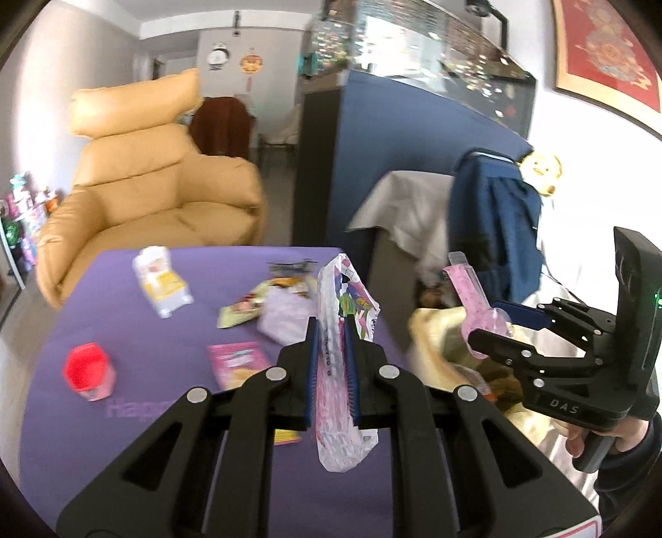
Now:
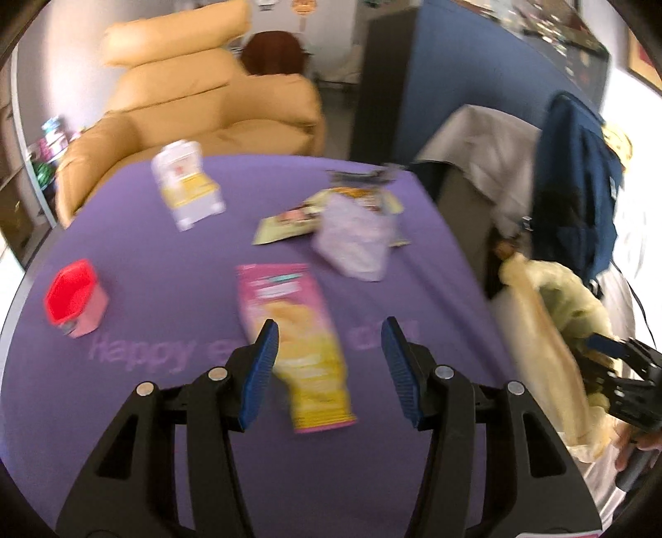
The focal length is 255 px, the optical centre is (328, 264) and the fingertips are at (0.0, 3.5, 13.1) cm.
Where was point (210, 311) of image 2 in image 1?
[195, 378]
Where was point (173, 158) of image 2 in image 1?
[149, 260]
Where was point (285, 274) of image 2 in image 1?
[243, 349]
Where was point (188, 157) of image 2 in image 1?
[160, 258]
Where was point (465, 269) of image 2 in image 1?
[382, 328]
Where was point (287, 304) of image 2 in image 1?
[246, 370]
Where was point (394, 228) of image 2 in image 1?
[317, 307]
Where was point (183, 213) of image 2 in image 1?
[162, 305]
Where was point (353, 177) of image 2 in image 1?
[287, 267]
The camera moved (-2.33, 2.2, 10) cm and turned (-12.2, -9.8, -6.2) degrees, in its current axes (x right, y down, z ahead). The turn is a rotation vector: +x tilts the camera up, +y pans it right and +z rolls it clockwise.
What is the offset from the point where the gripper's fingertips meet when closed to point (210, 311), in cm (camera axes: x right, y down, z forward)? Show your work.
Match in image 1: (195, 378)
Lens distortion: too large to triangulate
Depth: about 18.7 cm
Right of the camera: about -9.5 cm
Down from the camera: about 3.8 cm
Offset = (right, down, depth) - fingertips = (-9.5, 3.8, 18.7) - (0.0, 3.5, 13.1) = (-9.5, 0.3, 5.6) cm
Between the fingers? no
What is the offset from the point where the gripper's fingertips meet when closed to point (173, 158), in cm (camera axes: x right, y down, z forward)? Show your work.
Match in image 1: (149, 260)
Lens distortion: too large to triangulate
Depth: about 23.3 cm
Right of the camera: about -17.6 cm
Down from the camera: about -12.0 cm
Offset = (right, down, depth) - fingertips = (-17.6, -12.0, 23.3) - (0.0, 3.5, 13.1) = (-17.6, -15.5, 10.2) cm
Between the fingers? no
